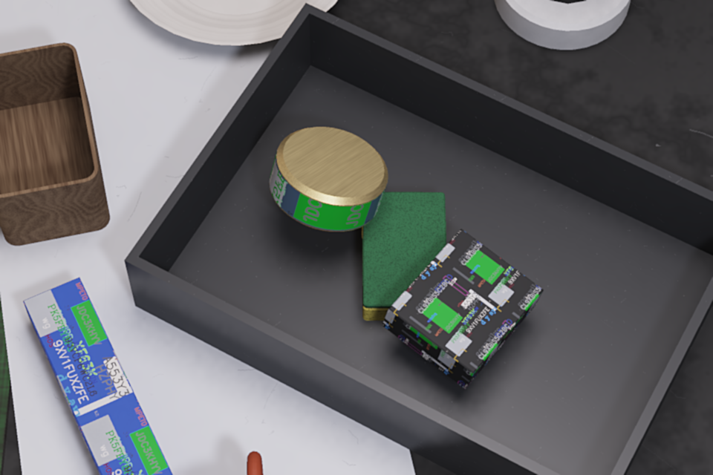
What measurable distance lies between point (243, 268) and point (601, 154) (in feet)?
0.93

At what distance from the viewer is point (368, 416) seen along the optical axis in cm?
120.8

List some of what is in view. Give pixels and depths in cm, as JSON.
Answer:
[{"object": "box", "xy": [462, 308], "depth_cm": 121.0}, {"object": "sponge", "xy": [399, 246], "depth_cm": 126.4}]

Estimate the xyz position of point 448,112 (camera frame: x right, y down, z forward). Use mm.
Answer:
(72, -98, 1323)

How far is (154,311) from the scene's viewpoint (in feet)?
4.13

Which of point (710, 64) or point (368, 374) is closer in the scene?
point (368, 374)

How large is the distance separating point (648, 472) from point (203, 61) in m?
0.49

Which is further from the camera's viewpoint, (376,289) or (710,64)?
(710,64)

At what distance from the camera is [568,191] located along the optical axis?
132.0cm

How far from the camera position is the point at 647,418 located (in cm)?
115.3

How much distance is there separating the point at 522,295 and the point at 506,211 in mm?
106

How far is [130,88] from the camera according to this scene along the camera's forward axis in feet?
4.48

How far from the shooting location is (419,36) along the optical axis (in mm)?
1392

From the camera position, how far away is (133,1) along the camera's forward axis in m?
1.38

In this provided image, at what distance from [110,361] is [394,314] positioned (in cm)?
20.7

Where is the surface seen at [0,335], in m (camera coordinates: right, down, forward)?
(-0.417, 0.115, 1.976)

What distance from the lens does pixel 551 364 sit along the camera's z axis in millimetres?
1250

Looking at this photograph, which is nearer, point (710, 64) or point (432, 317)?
point (432, 317)
